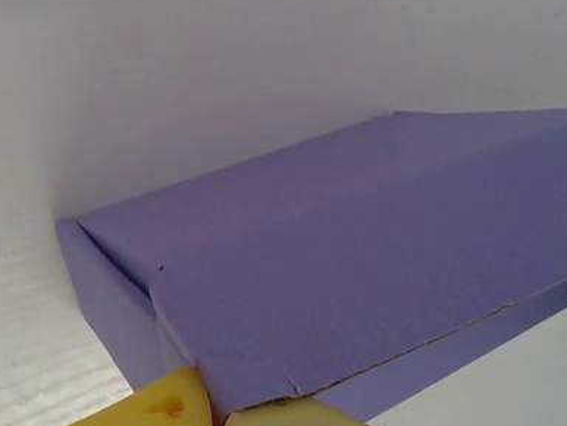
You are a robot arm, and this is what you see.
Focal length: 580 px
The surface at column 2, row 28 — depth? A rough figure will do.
Close to 7 inches.

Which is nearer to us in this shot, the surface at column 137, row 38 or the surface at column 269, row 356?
The surface at column 269, row 356 is nearer the lens.

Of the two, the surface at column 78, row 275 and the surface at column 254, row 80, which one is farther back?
The surface at column 254, row 80, I'd say.

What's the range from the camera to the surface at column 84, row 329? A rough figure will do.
Close to 8 inches.

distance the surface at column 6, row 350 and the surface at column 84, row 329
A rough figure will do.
Best guess: 1 inch.

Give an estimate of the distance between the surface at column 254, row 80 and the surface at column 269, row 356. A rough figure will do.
That's roughly 6 inches.

